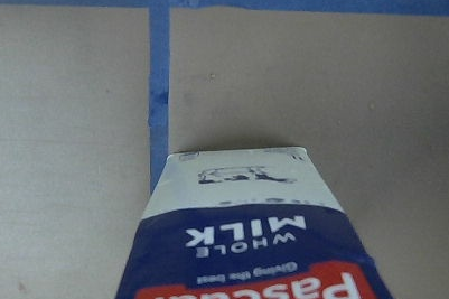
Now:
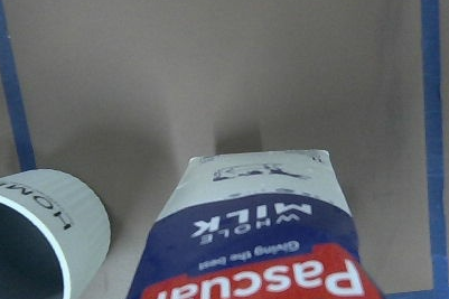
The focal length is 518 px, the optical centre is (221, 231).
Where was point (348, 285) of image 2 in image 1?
moved
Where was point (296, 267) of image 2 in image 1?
moved
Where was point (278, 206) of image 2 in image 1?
moved
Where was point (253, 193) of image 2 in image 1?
moved
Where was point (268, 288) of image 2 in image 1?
moved
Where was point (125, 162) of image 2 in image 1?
out of view
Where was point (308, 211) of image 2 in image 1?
moved
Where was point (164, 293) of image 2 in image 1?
moved
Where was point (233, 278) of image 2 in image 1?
moved
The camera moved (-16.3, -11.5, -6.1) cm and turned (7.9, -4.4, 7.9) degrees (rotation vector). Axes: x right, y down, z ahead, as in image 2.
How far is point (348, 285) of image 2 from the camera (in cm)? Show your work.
Same point in image 1: it moved, so can't triangulate
Depth ≈ 12.6 cm
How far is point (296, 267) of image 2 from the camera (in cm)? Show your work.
Same point in image 1: it moved, so can't triangulate
Depth ≈ 13.7 cm
